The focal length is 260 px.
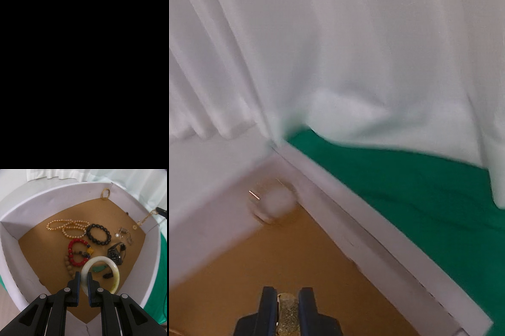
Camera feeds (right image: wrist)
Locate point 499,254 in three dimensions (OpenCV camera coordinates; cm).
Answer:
(20.2, 8.9, 26.0)

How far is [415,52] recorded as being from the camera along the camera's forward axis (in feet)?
1.070

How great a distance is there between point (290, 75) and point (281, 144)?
0.183 metres

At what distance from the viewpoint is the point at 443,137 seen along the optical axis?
1.289 feet

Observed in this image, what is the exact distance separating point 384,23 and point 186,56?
479mm

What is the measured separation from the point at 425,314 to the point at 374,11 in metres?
0.351

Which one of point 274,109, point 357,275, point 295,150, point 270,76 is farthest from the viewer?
point 274,109

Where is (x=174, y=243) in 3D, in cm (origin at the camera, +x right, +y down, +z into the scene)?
(-21.5, 9.3, 28.8)

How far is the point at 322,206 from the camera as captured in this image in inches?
11.37

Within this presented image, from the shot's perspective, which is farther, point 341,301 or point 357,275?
point 357,275

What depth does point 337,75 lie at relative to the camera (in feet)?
1.397

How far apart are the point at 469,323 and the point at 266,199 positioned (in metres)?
0.293

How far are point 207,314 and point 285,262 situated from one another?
0.413ft

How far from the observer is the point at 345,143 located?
476 mm

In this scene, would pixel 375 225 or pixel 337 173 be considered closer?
pixel 375 225

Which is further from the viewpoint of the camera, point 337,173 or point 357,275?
point 337,173

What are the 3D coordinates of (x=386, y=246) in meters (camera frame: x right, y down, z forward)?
(0.040, 0.059, 0.195)

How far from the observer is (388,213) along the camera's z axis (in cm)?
34.4

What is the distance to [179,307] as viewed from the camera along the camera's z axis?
27.8cm

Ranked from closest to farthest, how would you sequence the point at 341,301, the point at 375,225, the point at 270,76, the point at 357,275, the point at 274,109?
1. the point at 375,225
2. the point at 341,301
3. the point at 357,275
4. the point at 270,76
5. the point at 274,109

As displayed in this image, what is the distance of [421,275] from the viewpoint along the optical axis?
0.560ft

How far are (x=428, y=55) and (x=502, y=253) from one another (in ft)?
0.870

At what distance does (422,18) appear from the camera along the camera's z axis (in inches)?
11.41
